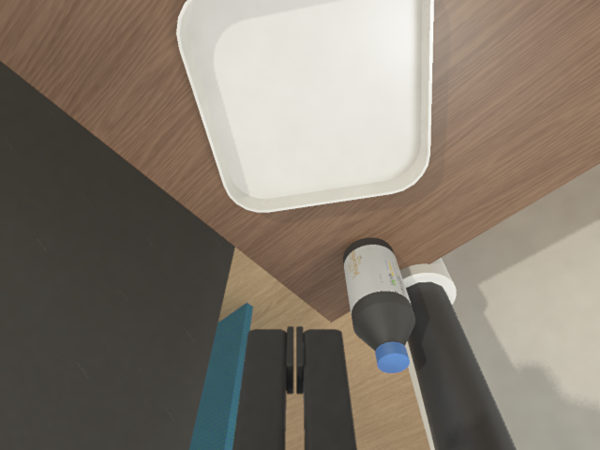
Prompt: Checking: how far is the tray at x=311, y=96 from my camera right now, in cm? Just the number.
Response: 36.4

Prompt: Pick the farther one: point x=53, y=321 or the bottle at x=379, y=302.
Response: point x=53, y=321

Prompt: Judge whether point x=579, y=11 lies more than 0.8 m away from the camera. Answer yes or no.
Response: No

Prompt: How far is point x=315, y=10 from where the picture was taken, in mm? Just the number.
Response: 323

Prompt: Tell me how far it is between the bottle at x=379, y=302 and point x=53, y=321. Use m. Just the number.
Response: 0.494

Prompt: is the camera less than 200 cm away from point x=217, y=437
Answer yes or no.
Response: Yes

